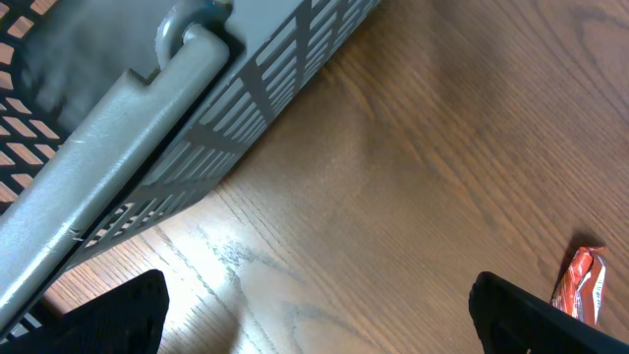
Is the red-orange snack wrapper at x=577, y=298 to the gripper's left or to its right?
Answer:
right
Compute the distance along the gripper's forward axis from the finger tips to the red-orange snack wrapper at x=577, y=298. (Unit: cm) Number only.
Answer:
16.8
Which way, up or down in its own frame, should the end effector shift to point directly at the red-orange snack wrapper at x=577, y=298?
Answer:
down
